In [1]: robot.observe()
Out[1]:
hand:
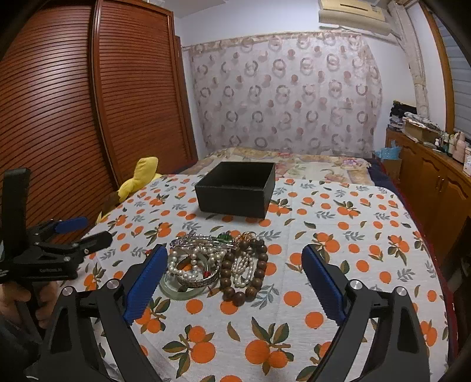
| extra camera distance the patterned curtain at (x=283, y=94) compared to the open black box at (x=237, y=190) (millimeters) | 1477 |
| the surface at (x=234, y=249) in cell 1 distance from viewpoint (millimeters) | 243 |
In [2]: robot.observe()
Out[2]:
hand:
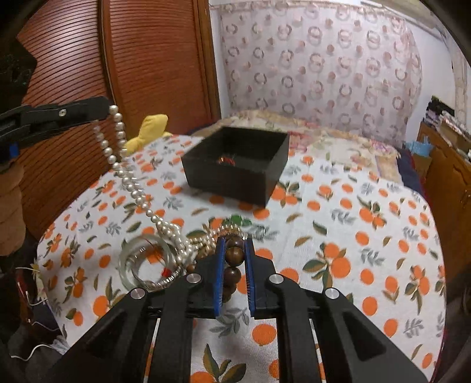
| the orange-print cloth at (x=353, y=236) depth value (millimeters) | 187 |
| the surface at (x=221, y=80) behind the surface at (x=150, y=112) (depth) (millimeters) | 1091 |
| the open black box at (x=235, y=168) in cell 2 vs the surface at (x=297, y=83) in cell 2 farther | surface at (x=297, y=83) in cell 2 |
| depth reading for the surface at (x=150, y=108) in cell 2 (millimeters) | 842 |
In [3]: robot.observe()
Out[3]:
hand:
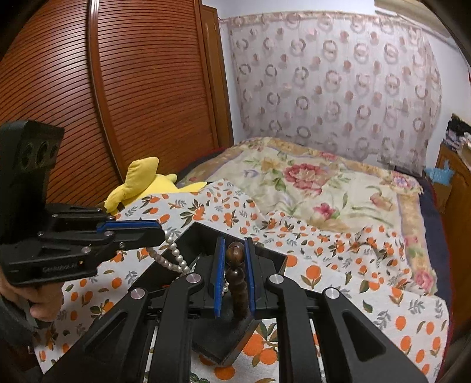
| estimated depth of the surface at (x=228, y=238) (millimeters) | 210 |
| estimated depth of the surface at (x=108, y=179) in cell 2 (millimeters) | 343 |
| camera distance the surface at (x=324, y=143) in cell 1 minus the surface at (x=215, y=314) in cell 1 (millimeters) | 1717 |
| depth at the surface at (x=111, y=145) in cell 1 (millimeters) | 754 |
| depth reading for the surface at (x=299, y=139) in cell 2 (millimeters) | 1049 |
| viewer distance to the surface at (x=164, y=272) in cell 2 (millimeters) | 178 |
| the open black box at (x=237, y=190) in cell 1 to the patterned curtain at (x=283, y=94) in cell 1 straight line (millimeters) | 1965 |
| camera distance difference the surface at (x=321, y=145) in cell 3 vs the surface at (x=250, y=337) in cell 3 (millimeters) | 1569 |
